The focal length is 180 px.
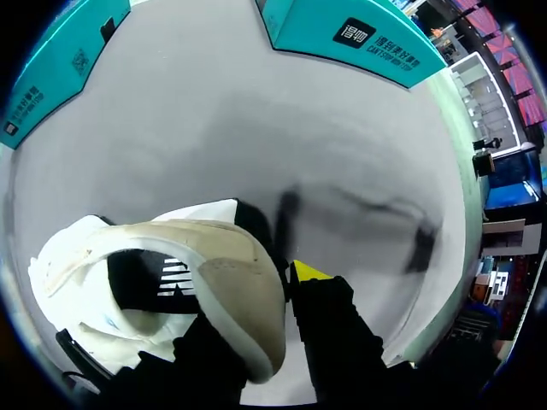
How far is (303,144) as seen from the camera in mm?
198

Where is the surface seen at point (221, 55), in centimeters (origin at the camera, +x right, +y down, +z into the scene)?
(-7.5, -19.0, 18.3)

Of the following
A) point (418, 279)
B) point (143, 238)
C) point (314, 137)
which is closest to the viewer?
point (143, 238)

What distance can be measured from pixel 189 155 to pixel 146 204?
0.216ft

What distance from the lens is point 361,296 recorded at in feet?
0.65

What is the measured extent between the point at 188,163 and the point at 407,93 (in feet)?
1.55

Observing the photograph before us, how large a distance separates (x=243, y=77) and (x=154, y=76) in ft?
0.40

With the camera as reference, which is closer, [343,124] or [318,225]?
[318,225]

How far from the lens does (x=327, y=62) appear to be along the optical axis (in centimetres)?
23.1

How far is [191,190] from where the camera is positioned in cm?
16.0

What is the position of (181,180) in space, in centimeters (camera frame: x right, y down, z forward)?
(-9.2, -1.5, 15.8)

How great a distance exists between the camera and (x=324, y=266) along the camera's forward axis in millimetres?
188

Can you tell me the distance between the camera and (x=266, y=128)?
18.8 centimetres

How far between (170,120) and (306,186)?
166mm

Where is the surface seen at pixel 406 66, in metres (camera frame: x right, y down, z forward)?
(0.261, -0.262, 0.221)

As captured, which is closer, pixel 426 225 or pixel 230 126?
pixel 230 126

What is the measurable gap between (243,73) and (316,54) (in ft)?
0.44

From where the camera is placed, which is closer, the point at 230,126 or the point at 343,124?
the point at 230,126

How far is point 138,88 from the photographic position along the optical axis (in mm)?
149

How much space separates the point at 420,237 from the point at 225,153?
1.124ft

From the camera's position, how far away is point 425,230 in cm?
25.3

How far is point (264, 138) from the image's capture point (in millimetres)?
186

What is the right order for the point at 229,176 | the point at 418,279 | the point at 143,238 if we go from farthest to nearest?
1. the point at 418,279
2. the point at 229,176
3. the point at 143,238
